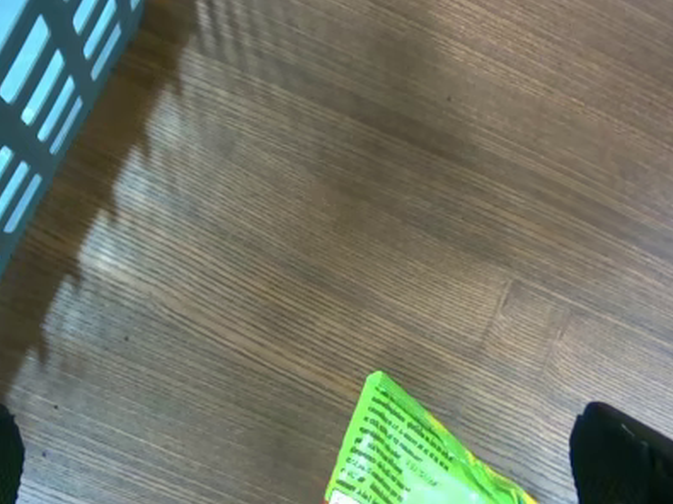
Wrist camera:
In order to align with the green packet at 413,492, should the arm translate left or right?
Relative to my fingers, the green packet at 413,492 is on my right.

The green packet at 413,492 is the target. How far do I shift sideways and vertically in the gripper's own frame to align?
The alignment correction needed for the green packet at 413,492 in the gripper's own frame is 0.052 m right and 0.141 m down.

